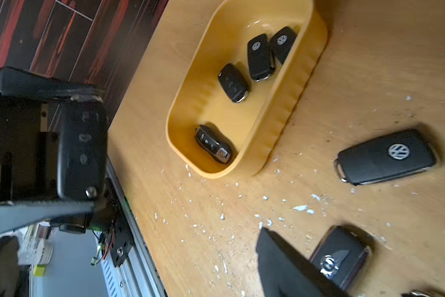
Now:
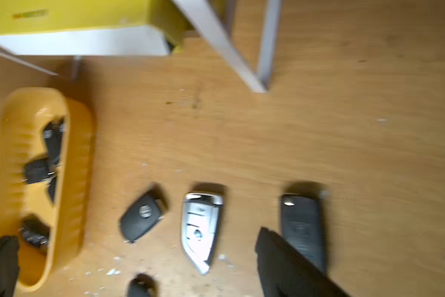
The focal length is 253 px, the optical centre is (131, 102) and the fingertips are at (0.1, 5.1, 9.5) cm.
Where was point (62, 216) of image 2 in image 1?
[262, 126]
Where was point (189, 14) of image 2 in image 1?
out of view
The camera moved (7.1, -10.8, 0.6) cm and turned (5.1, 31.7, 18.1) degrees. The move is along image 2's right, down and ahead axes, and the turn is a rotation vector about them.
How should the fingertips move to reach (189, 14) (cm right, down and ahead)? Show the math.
Match in image 1: out of view, so can't triangulate
Depth by eye ≈ 10.8 cm
Right of the camera ≈ 2.5 cm
Down from the camera ≈ -3.5 cm
Offset = (right, down, depth) - fingertips = (2.5, -3.5, 10.8) - (0.1, 5.1, 9.5) = (2.4, -8.6, 1.3) cm
Between the fingers? no
